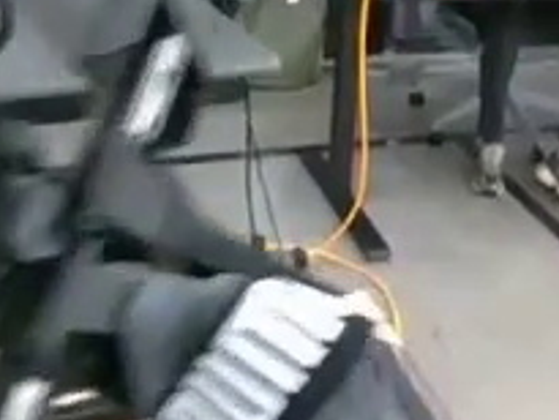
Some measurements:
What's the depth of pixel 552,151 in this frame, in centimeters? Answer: 307.5 centimeters
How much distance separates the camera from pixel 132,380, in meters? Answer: 0.252 meters
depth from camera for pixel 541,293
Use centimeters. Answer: 250.7 centimeters
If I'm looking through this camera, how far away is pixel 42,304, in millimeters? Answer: 253 millimeters
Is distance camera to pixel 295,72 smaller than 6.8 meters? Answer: yes
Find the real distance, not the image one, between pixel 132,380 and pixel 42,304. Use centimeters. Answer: 3.2 centimeters
